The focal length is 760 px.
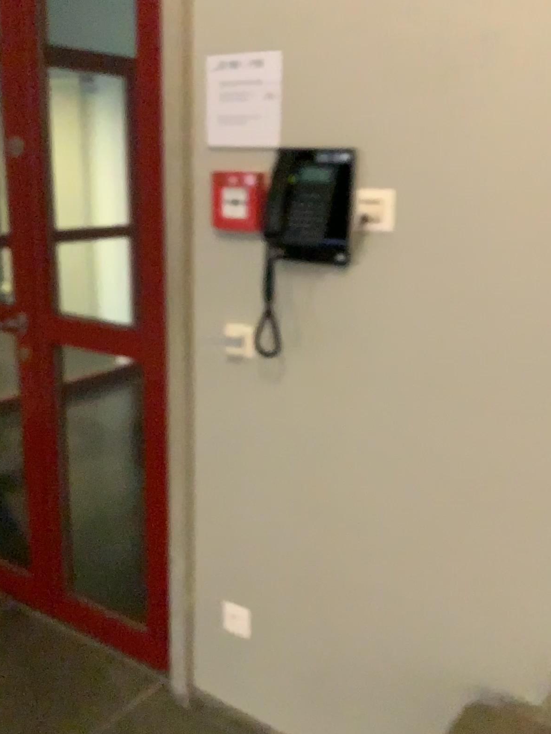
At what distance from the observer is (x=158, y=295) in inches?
80.0

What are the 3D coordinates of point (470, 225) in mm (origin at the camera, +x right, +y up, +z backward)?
(389, 284, -1524)

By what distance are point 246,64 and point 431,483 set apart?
1.04m

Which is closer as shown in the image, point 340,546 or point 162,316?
point 340,546

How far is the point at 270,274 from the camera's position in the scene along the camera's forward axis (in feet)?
5.95

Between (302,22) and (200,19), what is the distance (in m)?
0.27

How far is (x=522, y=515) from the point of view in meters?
1.59

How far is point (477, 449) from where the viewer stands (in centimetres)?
162

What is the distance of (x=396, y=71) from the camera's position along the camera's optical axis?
154cm

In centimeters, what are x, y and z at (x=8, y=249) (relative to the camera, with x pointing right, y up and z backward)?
(-84, 37, -237)

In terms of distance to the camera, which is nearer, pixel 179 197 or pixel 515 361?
pixel 515 361

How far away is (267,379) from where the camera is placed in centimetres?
189

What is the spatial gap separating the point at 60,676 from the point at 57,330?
108cm

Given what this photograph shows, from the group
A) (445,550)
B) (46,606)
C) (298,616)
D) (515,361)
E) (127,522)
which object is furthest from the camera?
(127,522)

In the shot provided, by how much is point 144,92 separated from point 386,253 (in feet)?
2.44

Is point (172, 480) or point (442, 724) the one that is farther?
point (172, 480)

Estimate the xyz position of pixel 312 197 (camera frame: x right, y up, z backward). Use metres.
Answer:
(0.08, 0.36, -1.60)

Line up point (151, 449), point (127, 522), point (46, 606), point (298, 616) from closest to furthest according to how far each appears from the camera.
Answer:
point (298, 616) → point (151, 449) → point (46, 606) → point (127, 522)

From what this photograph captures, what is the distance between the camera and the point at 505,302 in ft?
4.98

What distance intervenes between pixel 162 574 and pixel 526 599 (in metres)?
1.05

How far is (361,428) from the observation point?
1768 millimetres

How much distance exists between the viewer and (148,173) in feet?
6.31

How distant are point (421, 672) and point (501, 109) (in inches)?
50.2
